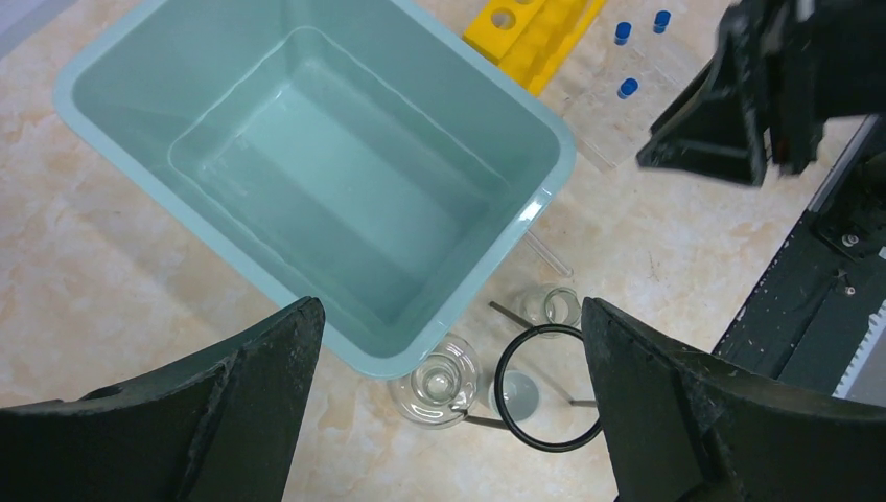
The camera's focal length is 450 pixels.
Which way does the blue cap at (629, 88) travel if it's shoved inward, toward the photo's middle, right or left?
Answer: left
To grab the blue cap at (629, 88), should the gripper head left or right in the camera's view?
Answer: right
